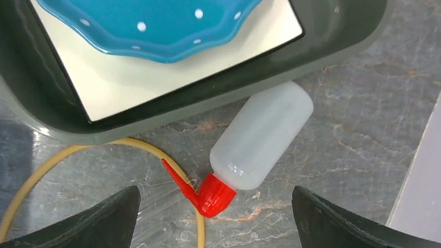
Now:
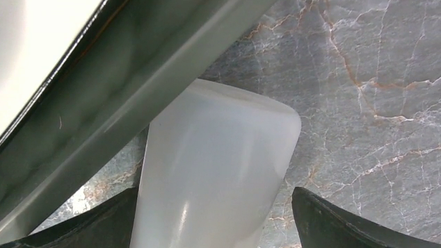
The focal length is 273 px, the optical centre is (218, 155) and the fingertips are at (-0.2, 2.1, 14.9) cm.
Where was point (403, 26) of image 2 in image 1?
[355, 107]
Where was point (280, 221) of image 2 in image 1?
[284, 182]
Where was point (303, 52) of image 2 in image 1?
[317, 101]
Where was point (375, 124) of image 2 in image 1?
[339, 146]
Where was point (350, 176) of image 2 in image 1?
[323, 169]
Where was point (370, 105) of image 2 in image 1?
[338, 136]
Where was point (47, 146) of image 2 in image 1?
[205, 92]
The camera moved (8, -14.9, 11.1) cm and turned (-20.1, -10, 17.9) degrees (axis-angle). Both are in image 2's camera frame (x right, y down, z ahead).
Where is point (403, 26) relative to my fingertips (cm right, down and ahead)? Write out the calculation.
In image 1: (355, 107)
Lens distortion: small
Corrected for the turn = (355, 107) rotated by (20.1, 10, -17.9) degrees = (407, -80)
Disparity in y = -80 - 26 = -106 px
Pixels from centre = -80 - 155 = -235 px
Depth = (focal length * move down - pixels from centre * move ahead) / disparity = (273 * (-14.9) - (-235) * 11.1) / (-106) = (-4067.7 - (-2608.5)) / (-106) = -1459.2 / (-106) = 13.8 cm
Right of the camera ≈ 9.5 cm
Down from the camera ≈ -6.6 cm
Offset = (right, down, depth) - fingertips = (9.5, -6.6, 13.8) - (-0.2, 2.1, 14.9) = (9.7, -8.7, -1.1) cm
Between the fingers? no
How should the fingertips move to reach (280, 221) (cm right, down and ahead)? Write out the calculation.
In image 1: (284, 182)
Lens distortion: small
Corrected for the turn = (284, 182) rotated by (20.1, 10, -17.9) degrees = (331, 52)
Disparity in y = 52 - 221 = -169 px
Pixels from centre = 52 - 155 = -103 px
Depth = (focal length * move down - pixels from centre * move ahead) / disparity = (273 * (-14.9) - (-103) * 11.1) / (-169) = (-4067.7 - (-1143.3)) / (-169) = -2924.4 / (-169) = 17.3 cm
Right of the camera = (x - centre x) * depth / focal length = (280 - 218) * 17.3 / 273 = 3.9 cm
Down from the camera = (y - centre y) * depth / focal length = (221 - 155) * 17.3 / 273 = 4.2 cm
Offset = (right, down, depth) - fingertips = (3.9, 4.2, 17.3) - (-0.2, 2.1, 14.9) = (4.1, 2.1, 2.4) cm
Between the fingers? no
